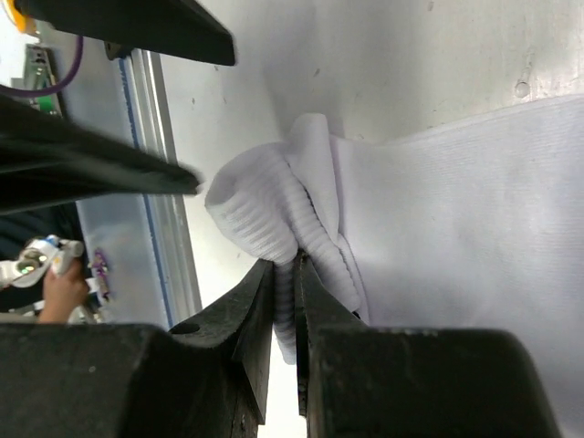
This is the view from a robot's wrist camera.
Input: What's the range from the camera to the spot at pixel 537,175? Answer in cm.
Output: 9.1 centimeters
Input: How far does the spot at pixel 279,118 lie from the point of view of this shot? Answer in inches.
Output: 6.6 inches
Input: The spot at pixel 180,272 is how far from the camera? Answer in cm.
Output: 31.9 centimeters
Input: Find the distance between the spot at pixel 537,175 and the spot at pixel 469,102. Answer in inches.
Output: 1.1 inches
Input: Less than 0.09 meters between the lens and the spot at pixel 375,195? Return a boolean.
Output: false
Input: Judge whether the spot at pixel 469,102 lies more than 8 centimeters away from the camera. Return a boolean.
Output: true
